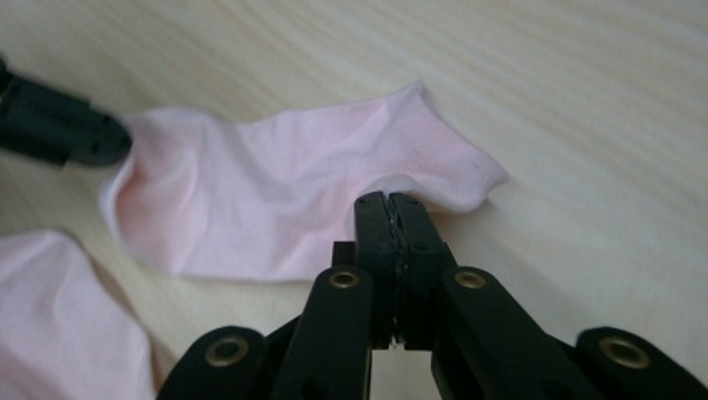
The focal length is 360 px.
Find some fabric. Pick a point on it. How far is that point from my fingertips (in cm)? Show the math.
Where the fingertips would meet: pixel (381, 227), depth ≈ 11.2 cm
Fabric: pixel (229, 195), depth ≈ 15.3 cm
Ahead = object depth − fingertip depth = 15.3 − 11.2 = 4.1 cm
Right of the fingertips ≈ -6.1 cm
Down from the fingertips ≈ -1.0 cm
Total distance = √(ahead² + right² + down²) = √(4.1² + (-6.1)² + (-1.0)²) = 7.4 cm
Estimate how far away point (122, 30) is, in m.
0.207
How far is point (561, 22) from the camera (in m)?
0.162
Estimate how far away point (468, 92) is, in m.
0.160
